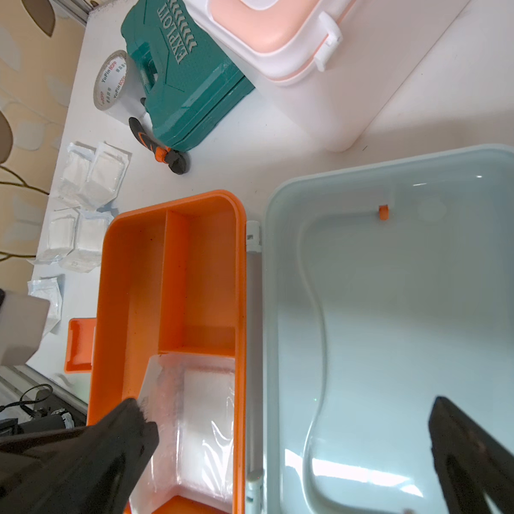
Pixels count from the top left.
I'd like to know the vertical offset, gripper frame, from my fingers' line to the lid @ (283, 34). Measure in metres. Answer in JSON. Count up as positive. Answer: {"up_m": 0.12}
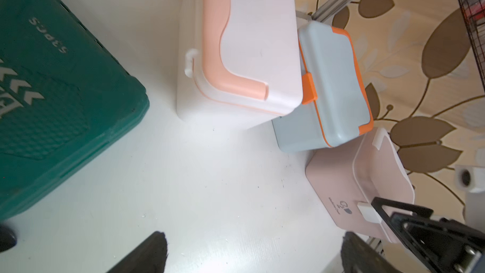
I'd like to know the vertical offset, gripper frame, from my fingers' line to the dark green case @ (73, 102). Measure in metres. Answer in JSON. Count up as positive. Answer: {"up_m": 0.04}
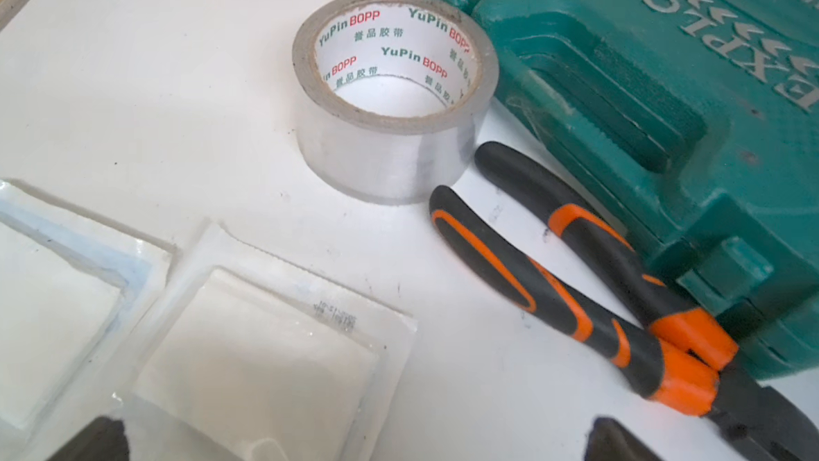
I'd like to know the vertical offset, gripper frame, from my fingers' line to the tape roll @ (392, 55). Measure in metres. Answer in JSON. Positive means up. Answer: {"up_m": 0.03}
